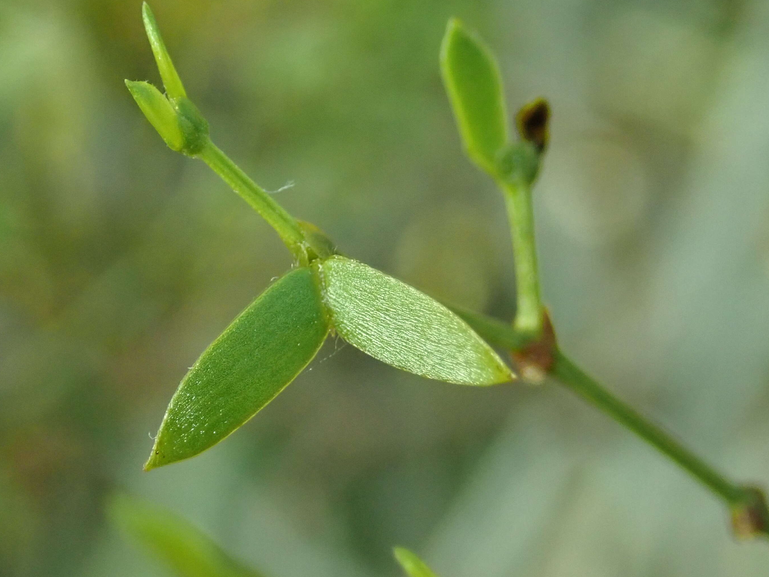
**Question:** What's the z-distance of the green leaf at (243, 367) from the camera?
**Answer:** 67 millimeters

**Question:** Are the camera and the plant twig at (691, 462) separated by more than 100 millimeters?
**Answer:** No

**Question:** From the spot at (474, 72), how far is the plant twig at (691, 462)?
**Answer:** 24 millimeters

